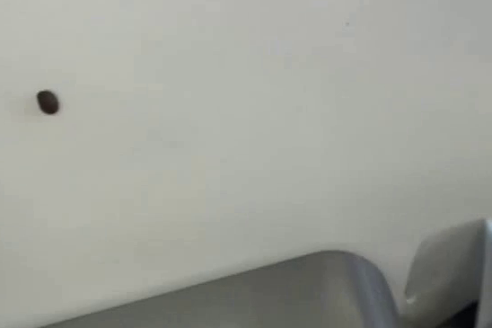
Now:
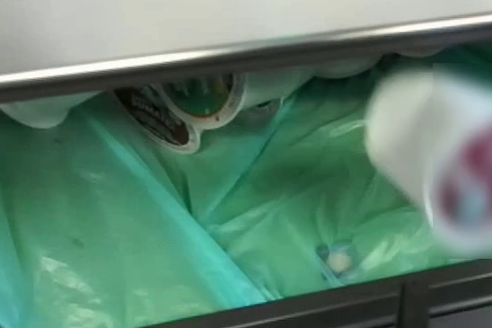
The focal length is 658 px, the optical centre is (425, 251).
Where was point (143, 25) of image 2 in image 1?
out of view
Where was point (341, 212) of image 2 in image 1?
out of view
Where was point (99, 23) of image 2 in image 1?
out of view
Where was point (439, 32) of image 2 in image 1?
out of view
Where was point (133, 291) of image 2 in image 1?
out of view
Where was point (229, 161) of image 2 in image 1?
out of view
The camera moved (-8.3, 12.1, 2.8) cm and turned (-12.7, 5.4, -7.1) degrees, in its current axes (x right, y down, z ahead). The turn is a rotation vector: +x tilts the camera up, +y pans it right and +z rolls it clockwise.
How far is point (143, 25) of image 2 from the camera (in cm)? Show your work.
Same point in image 1: out of view, so can't triangulate
Depth ≈ 17.1 cm
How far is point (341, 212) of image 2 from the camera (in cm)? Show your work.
Same point in image 1: out of view, so can't triangulate
Depth ≈ 29.7 cm
